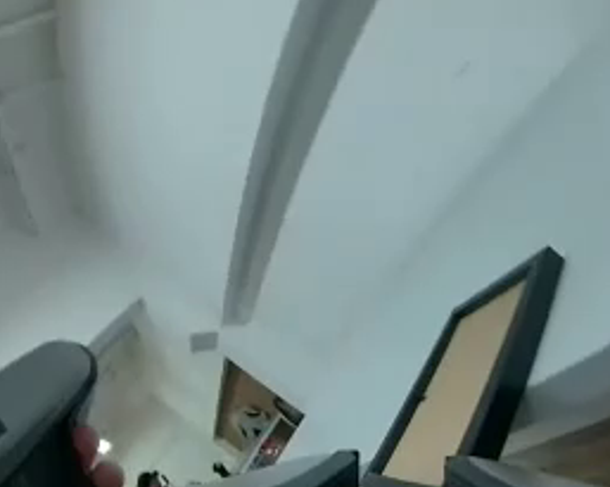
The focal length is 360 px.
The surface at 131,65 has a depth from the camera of 151.3 cm.
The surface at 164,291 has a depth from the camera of 270.8 cm.
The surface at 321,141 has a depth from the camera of 133.3 cm.
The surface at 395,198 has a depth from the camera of 128.8 cm.
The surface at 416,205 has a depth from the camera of 125.1 cm.
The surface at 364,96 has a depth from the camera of 113.3 cm.
